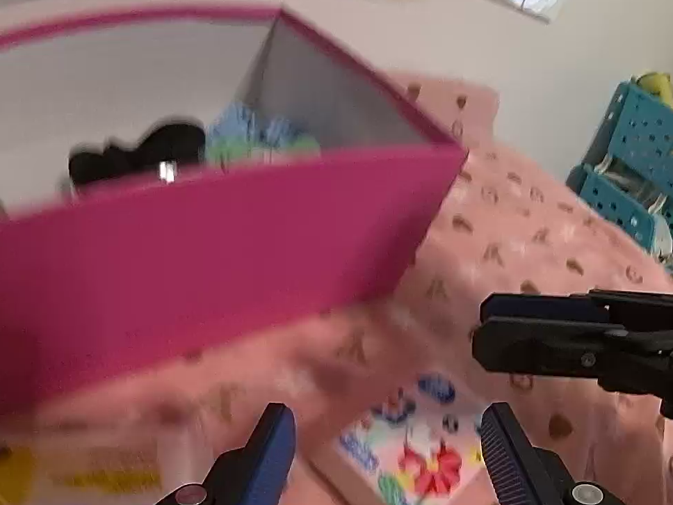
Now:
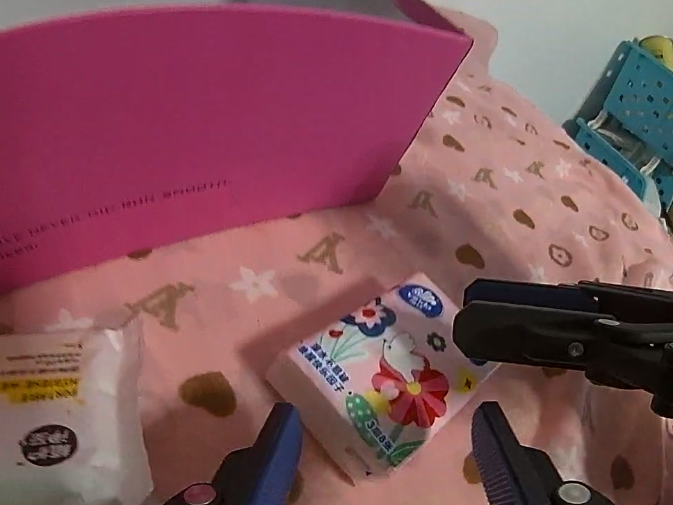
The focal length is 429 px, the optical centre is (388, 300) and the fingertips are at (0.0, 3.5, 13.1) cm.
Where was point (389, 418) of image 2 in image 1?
[414, 492]
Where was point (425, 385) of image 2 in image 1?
[442, 461]
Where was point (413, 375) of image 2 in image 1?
[431, 455]
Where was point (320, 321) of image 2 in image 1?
[353, 412]
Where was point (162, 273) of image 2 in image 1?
[214, 374]
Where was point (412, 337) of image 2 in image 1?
[429, 422]
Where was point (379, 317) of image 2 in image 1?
[401, 406]
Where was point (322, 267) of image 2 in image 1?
[351, 362]
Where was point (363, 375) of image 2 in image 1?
[391, 457]
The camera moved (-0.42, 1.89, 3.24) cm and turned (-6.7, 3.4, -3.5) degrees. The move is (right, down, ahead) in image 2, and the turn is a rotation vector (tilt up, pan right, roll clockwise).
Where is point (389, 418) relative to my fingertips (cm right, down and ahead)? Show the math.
Same point in image 1: (414, 492)
Lens distortion: too large to triangulate
Estimated depth: about 13.2 cm
Right of the camera = (x - centre x) * depth / focal length = (389 - 388) * 13.2 / 429 = 0.0 cm
Down from the camera = (y - centre y) * depth / focal length = (418 - 300) * 13.2 / 429 = 3.6 cm
Offset = (right, down, depth) - fingertips = (0.0, 3.6, 13.2) - (0.0, 3.5, 13.1) = (0.0, 0.1, 0.1) cm
Between the fingers? yes
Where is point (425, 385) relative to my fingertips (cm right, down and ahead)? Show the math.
Same point in image 1: (442, 461)
Lens distortion: too large to triangulate
Estimated depth: about 14.4 cm
Right of the camera = (x - centre x) * depth / focal length = (425 - 388) * 14.4 / 429 = 1.2 cm
Down from the camera = (y - centre y) * depth / focal length = (385 - 300) * 14.4 / 429 = 2.9 cm
Offset = (right, down, depth) - fingertips = (1.2, 2.9, 14.4) - (0.0, 3.5, 13.1) = (1.2, -0.6, 1.3) cm
Between the fingers? maybe
